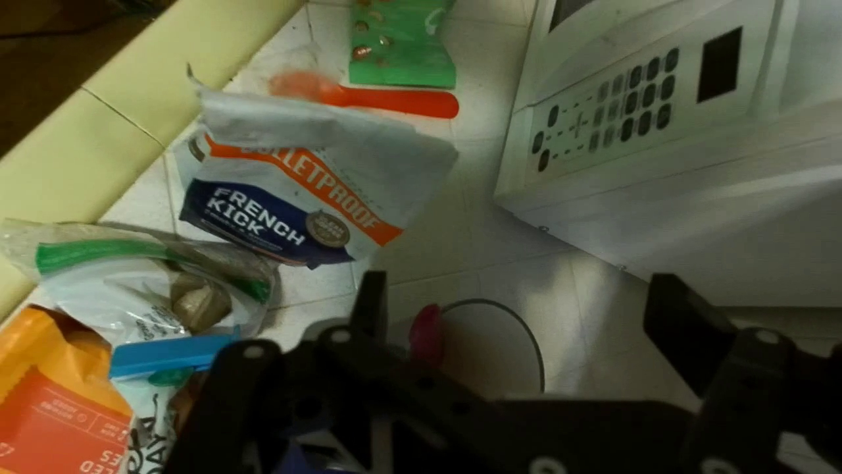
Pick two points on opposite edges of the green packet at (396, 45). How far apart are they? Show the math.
Actual size ≈ 7.2 cm
Endpoints: (349, 45), (443, 45)
Size in the image = 443 − 349 = 94 px
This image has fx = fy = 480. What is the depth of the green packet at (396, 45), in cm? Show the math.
Depth = focal length × actual size / size in the image = 480 × 7.2 / 94 = 36.8 cm
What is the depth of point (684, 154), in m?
0.256
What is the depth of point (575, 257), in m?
0.461
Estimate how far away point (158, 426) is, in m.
0.202
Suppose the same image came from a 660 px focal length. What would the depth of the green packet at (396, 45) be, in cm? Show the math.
Depth = focal length × actual size / size in the image = 660 × 7.2 / 94 = 50.6 cm
